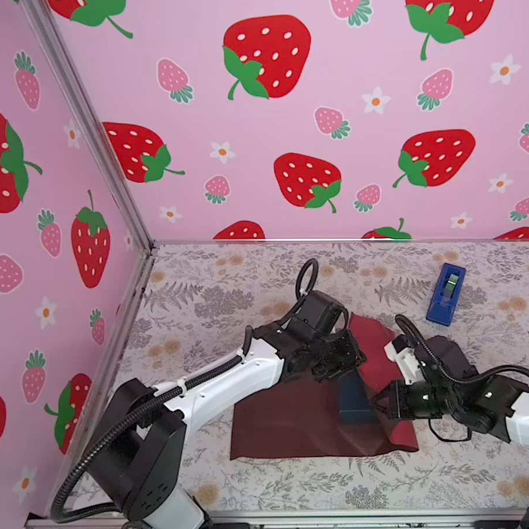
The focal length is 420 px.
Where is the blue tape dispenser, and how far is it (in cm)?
(443, 303), 102.0 cm
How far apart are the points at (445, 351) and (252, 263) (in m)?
0.70
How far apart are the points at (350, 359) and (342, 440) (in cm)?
23.4
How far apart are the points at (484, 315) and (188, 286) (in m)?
0.78
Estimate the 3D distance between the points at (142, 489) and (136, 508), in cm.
2.7
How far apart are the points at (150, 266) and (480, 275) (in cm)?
92.2
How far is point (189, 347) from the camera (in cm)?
102.0
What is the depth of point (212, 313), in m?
1.08
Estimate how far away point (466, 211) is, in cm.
120.6
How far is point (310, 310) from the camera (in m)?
0.68
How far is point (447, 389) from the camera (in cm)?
62.8
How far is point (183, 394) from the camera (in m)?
0.48
